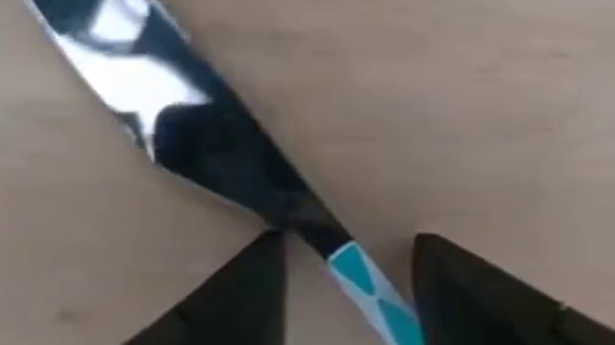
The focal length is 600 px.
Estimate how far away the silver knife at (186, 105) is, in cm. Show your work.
True size ~ 1.7 cm
Edges: (138, 145), (220, 77)
Size in pixels = sqrt((220 - 138)**2 + (145 - 77)**2) = 107 px
Depth = focal length * true size / size in pixels = 600 * 1.7 / 107 = 9.5 cm
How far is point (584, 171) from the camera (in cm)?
10.6
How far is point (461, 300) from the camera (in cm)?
8.2
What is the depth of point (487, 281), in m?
0.083
